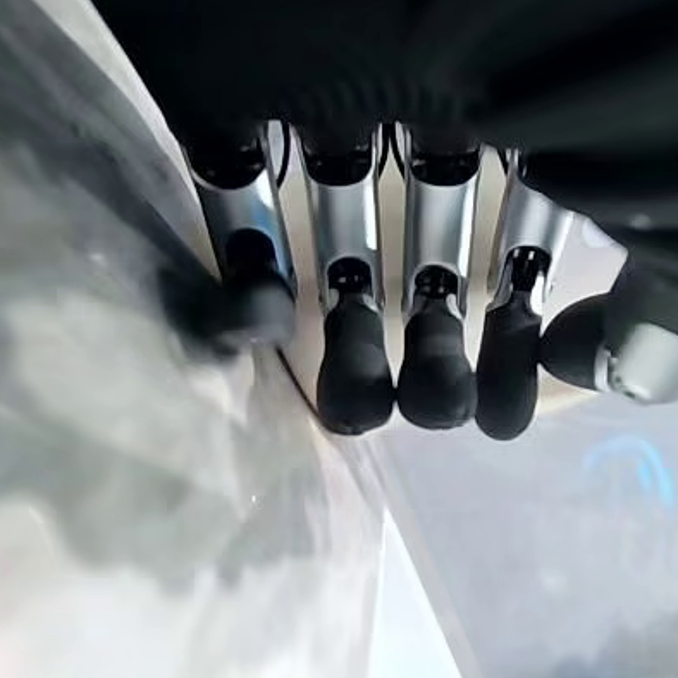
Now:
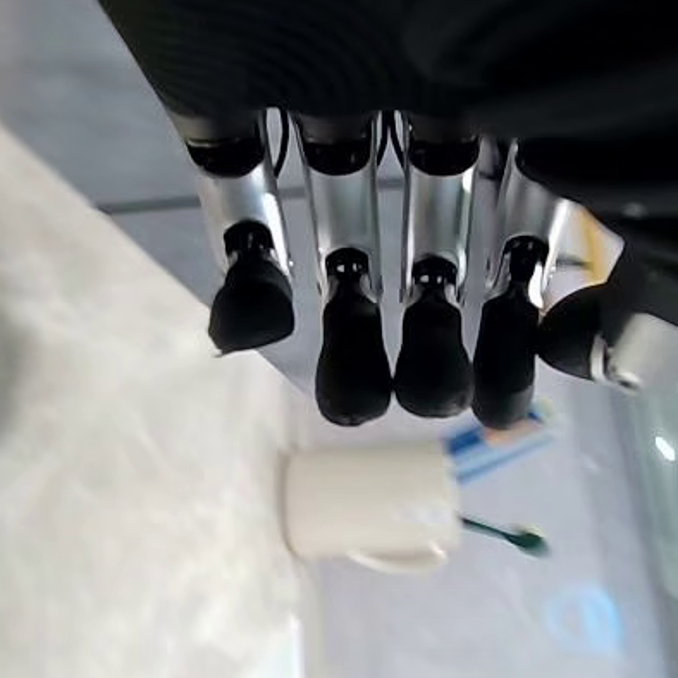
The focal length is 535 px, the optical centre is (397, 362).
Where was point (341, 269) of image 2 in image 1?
moved
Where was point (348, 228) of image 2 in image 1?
moved
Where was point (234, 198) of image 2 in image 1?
moved
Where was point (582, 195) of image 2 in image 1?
on the gripper
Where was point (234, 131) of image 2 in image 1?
on the gripper
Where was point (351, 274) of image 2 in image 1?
moved
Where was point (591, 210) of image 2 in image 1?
on the gripper
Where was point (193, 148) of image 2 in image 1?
on the gripper
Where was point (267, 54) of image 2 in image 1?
on the gripper
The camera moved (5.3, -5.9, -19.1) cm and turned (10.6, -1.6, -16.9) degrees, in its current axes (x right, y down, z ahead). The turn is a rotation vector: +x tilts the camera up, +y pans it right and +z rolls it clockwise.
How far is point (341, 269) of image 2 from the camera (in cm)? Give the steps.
Same point in image 1: it moved, so can't triangulate
Depth by eye ~ 14.9 cm
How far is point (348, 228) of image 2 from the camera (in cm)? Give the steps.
Same point in image 1: it moved, so can't triangulate
Depth by eye ~ 14.7 cm
